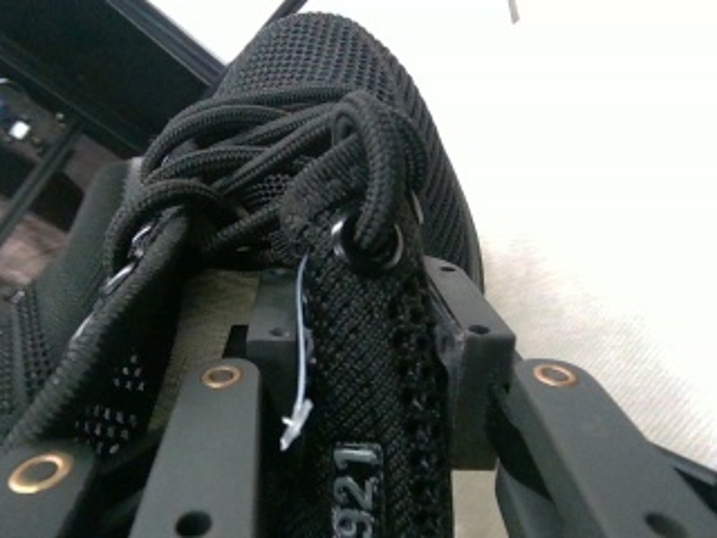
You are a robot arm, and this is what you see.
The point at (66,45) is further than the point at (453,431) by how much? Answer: 108.1 centimetres behind.
